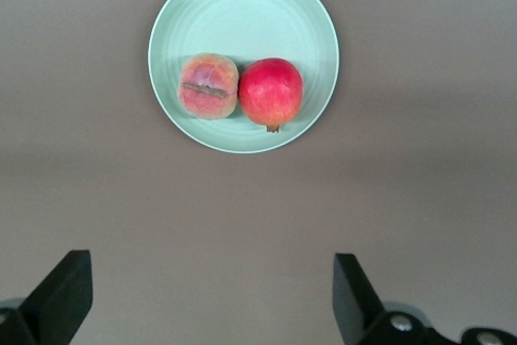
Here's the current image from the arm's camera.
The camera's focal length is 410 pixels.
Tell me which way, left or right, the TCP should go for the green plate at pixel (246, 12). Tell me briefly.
My answer: right.
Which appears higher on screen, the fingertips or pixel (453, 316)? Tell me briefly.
In the photo, the fingertips appear higher than pixel (453, 316).
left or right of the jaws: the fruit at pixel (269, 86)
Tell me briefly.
Right, that's it.
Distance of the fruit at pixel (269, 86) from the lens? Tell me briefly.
Looks like 45 cm.
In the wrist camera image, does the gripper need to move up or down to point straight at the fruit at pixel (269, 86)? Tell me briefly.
Up in the wrist-cam view.
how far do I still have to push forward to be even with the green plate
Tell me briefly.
Around 34 cm to go.
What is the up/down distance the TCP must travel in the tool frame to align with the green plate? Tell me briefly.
Move 14 cm up.
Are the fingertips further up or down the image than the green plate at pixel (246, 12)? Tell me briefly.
In the image, the fingertips appear further down.
